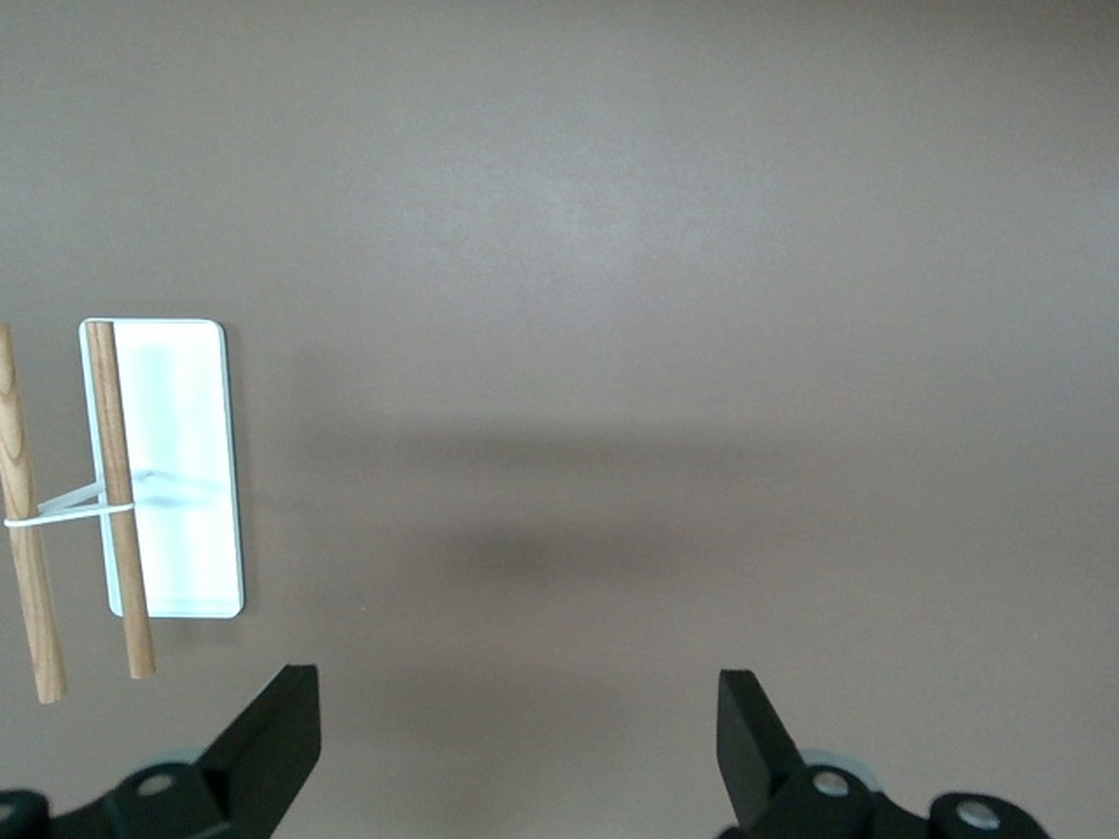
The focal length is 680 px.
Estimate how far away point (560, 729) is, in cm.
57.0
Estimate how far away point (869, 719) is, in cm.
56.6
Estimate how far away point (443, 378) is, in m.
0.519
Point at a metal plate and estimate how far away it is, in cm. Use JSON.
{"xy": [168, 359], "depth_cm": 50.9}
